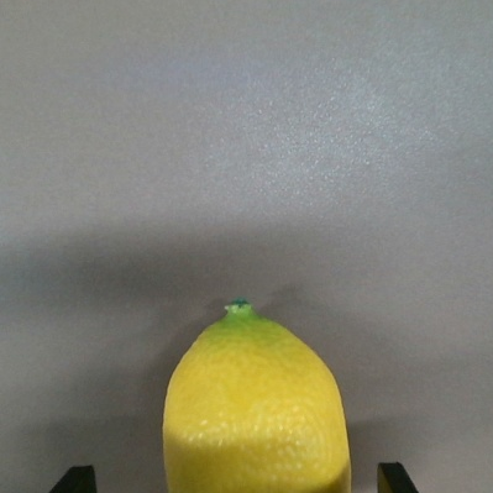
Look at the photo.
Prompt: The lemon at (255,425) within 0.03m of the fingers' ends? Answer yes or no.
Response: no

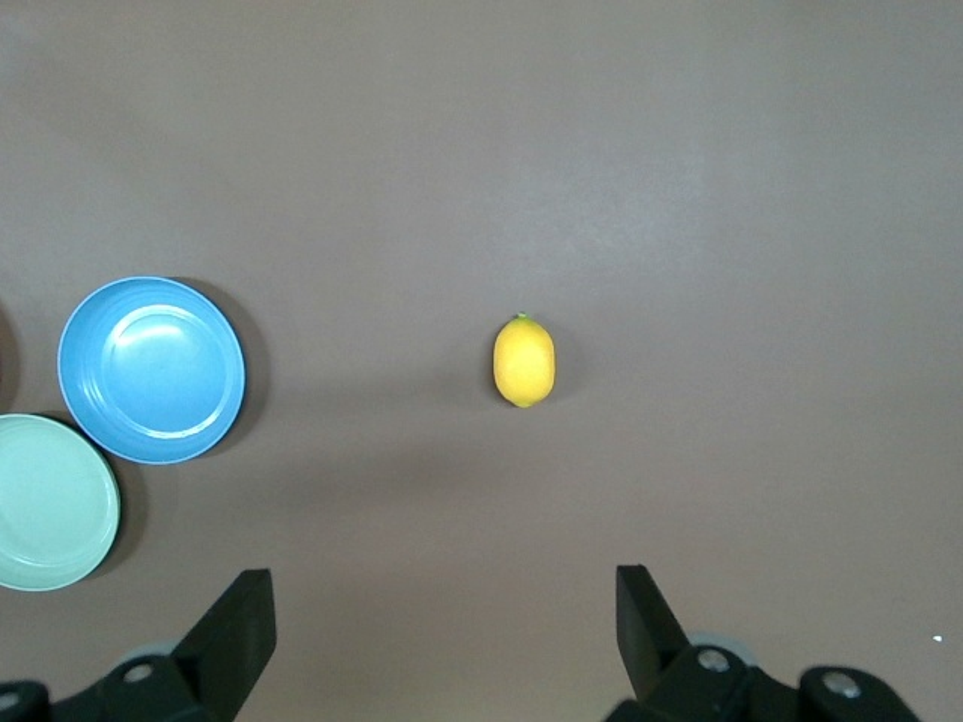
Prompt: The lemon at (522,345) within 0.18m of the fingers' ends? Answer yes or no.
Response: no

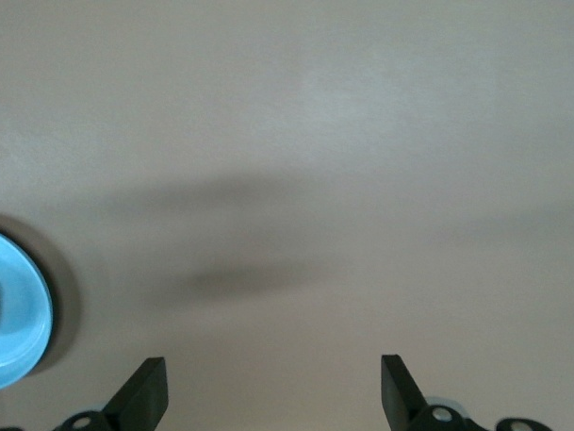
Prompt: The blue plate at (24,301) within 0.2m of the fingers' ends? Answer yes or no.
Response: no

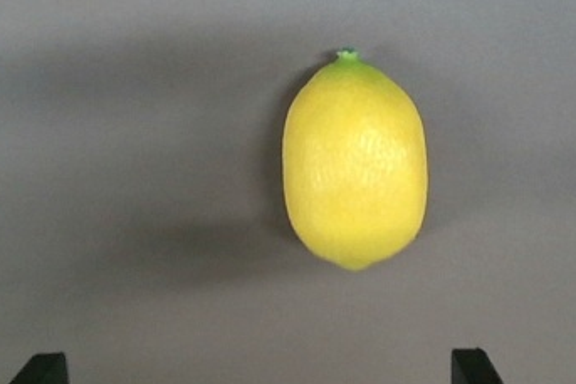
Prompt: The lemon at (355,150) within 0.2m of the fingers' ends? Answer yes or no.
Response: yes

